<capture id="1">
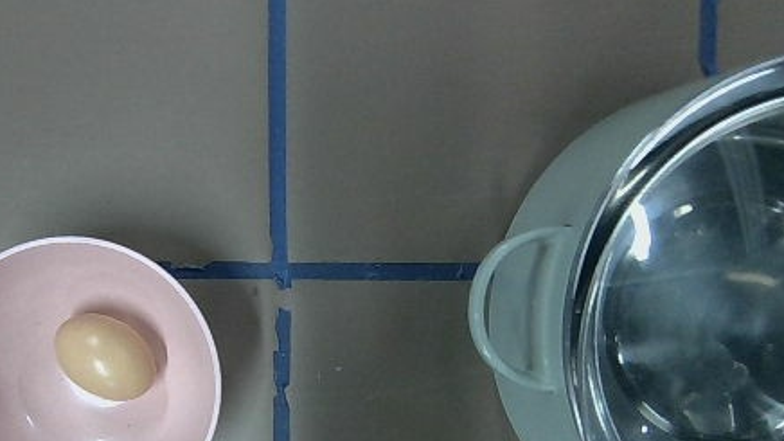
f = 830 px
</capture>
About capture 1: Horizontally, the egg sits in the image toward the left.
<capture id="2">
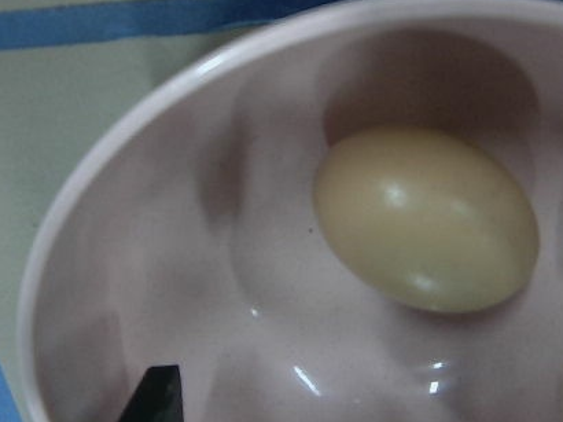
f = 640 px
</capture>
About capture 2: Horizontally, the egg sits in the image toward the right.
